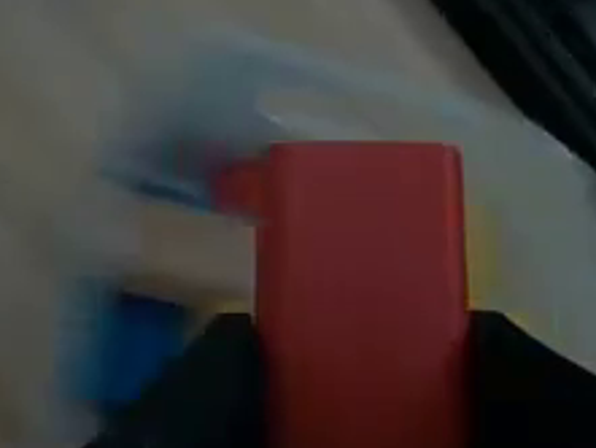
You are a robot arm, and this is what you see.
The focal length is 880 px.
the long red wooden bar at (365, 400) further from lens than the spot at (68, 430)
No

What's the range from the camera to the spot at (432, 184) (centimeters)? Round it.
It's roughly 10 cm from the lens.

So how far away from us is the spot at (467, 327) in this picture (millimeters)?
Roughly 95 mm from the viewpoint.

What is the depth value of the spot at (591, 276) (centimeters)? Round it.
Maybe 36 cm.

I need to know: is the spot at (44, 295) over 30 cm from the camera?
No

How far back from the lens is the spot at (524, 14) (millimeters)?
It's roughly 357 mm from the lens.

